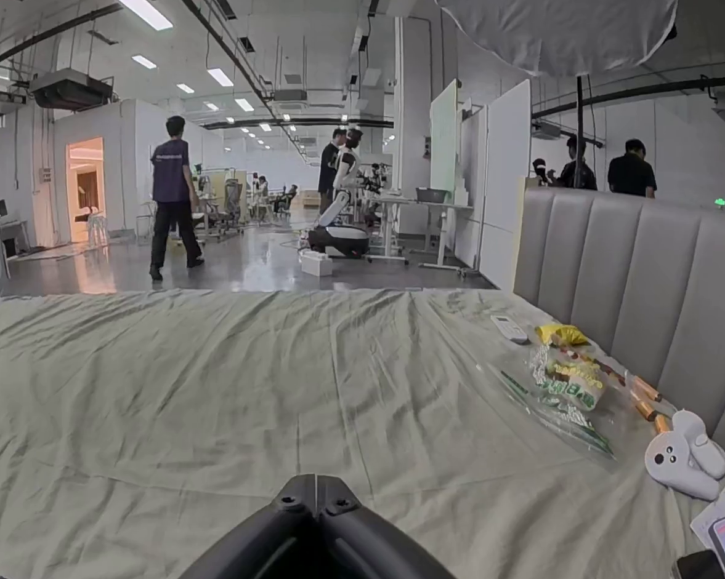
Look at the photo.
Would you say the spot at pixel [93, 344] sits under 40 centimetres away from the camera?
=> No
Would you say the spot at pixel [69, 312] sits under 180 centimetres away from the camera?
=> Yes
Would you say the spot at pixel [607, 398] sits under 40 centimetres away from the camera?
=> No
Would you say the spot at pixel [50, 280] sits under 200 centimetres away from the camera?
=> No
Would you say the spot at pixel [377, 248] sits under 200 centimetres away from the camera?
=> No
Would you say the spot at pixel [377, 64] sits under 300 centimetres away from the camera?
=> No
